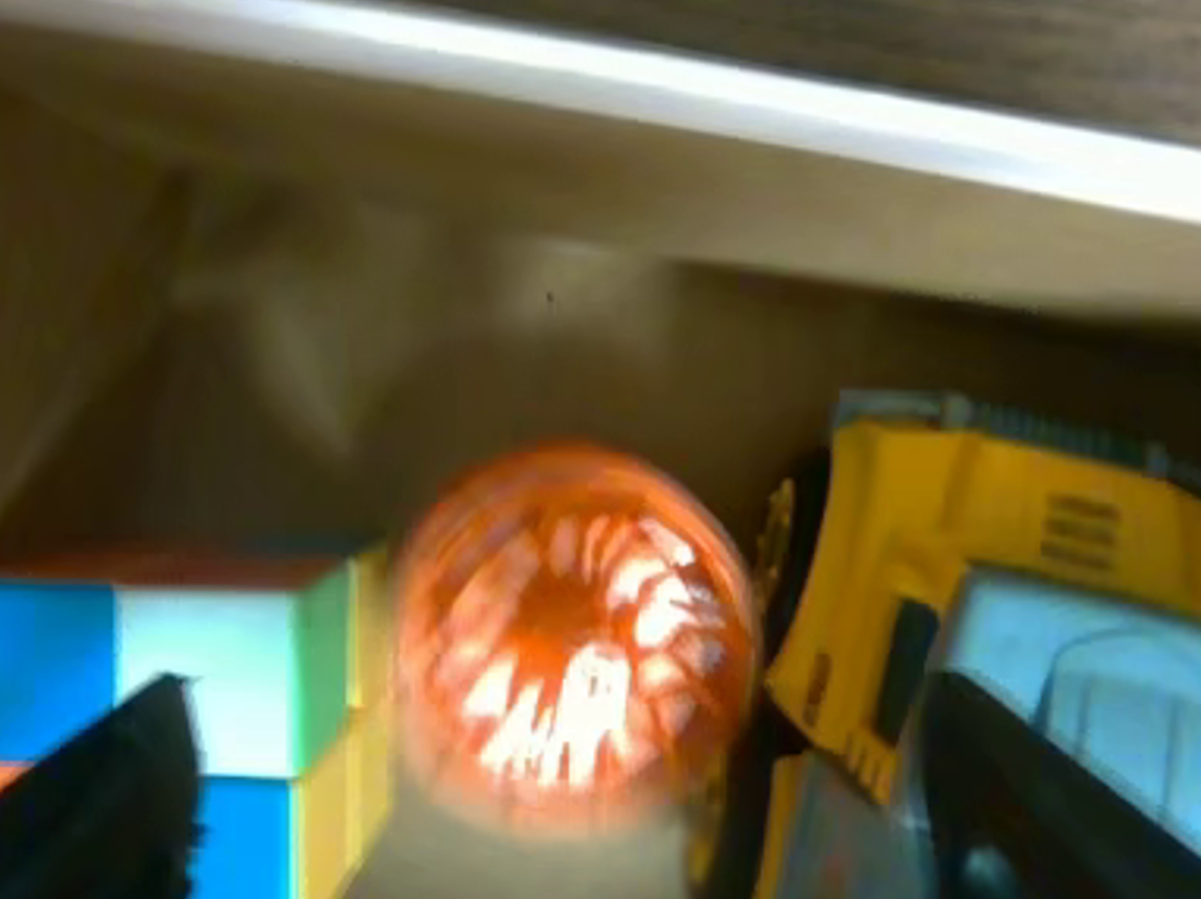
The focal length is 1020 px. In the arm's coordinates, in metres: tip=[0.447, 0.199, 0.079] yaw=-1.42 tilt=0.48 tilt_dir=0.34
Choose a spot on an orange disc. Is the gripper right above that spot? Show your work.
Orange disc: at (576, 601)
Spot straight below the gripper: (565, 621)
Error right in the image ≈ 0.001 m
Error up in the image ≈ 0.003 m
Image right, in the arm's axes = (cos(yaw), sin(yaw)) = (cos(-1.42), sin(-1.42)) = (0.150, -0.989)
Image up, in the arm's axes = (-sin(yaw), cos(yaw)) = (0.989, 0.150)
Move = error right × image right + error up × image up = 0.001 × (0.150, -0.989) + 0.003 × (0.989, 0.150) = (0.003, -0.001) m
Target = tip + move = (0.447, 0.199) + (0.003, -0.001) = (0.450, 0.198) m
Distance to move = √(0.003² + (-0.001)²) = 0.003 m
Lined up (within 0.02 m)? 0.003 < 0.02, so yes
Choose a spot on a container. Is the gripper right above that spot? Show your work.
Container: at (108, 253)
Spot straight below the gripper: (565, 621)
Error right in the image ≈ -0.077 m
Error up in the image ≈ 0.056 m
Image right, in the arm's axes = (cos(yaw), sin(yaw)) = (cos(-1.42), sin(-1.42)) = (0.150, -0.989)
Image up, in the arm's axes = (-sin(yaw), cos(yaw)) = (0.989, 0.150)
Move = error right × image right + error up × image up = -0.077 × (0.150, -0.989) + 0.056 × (0.989, 0.150) = (0.044, 0.085) m
Target = tip + move = (0.447, 0.199) + (0.044, 0.085) = (0.491, 0.284) m
Distance to move = √(0.044² + 0.085²) = 0.096 m
Lined up (within 0.02 m)? 0.096 ≥ 0.02, so no
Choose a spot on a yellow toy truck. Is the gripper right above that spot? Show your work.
Yellow toy truck: at (960, 491)
Spot straight below the gripper: (565, 621)
Error right in the image ≈ 0.051 m
Error up in the image ≈ 0.021 m
Image right, in the arm's axes = (cos(yaw), sin(yaw)) = (cos(-1.42), sin(-1.42)) = (0.150, -0.989)
Image up, in the arm's axes = (-sin(yaw), cos(yaw)) = (0.989, 0.150)
Move = error right × image right + error up × image up = 0.051 × (0.150, -0.989) + 0.021 × (0.989, 0.150) = (0.028, -0.047) m
Target = tip + move = (0.447, 0.199) + (0.028, -0.047) = (0.475, 0.152) m
Distance to move = √(0.028² + (-0.047)²) = 0.055 m
Lined up (within 0.02 m)? 0.055 ≥ 0.02, so no
